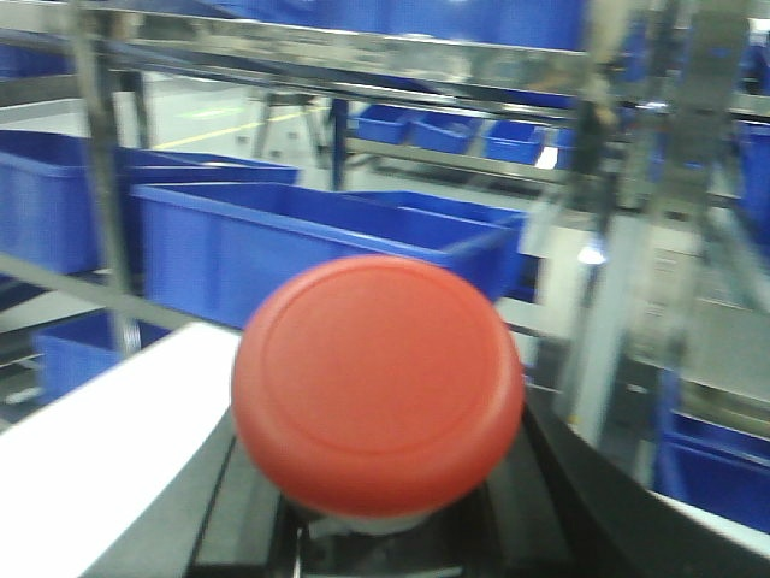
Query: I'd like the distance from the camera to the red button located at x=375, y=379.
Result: 7.6 cm
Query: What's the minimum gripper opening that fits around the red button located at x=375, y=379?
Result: 3.8 cm
